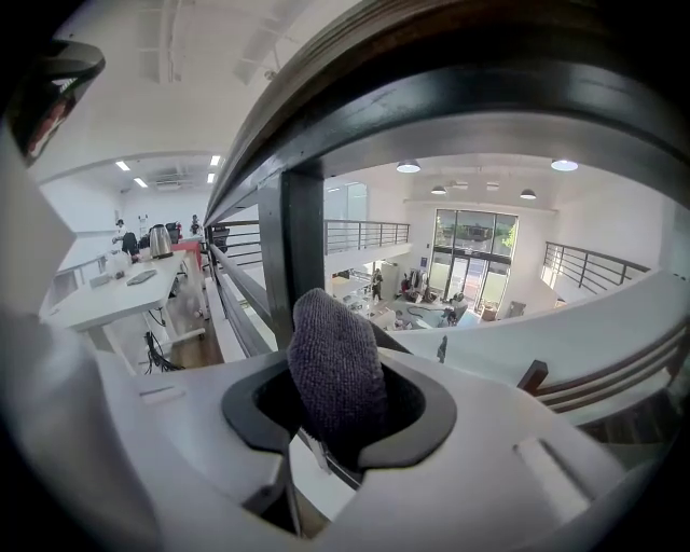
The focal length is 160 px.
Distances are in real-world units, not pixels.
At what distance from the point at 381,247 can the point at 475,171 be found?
13.955 ft

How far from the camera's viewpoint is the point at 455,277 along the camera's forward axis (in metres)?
6.022

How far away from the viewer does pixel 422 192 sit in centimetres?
578.9

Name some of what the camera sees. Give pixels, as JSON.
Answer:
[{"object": "black post", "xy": [293, 243]}, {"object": "handrail", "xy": [454, 97]}, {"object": "cloth", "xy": [336, 371]}]

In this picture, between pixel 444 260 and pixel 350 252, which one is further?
pixel 444 260

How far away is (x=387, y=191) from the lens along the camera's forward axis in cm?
527.1

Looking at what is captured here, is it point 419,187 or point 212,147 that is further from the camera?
point 419,187

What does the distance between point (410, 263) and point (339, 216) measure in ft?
12.791

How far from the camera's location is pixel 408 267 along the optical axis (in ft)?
23.536

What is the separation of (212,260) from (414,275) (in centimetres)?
715.6

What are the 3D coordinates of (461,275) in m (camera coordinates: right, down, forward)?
(4.940, 0.206, 5.825)

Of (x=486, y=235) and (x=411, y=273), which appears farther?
(x=411, y=273)

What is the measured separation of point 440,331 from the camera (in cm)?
136.5

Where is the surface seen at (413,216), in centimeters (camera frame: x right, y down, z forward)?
(309.0, -235.4, 652.7)

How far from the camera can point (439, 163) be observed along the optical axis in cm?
429.8

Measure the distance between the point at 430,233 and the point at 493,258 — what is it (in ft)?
8.808

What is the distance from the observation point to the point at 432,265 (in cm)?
658.6

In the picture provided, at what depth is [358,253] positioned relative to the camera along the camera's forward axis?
439.2cm
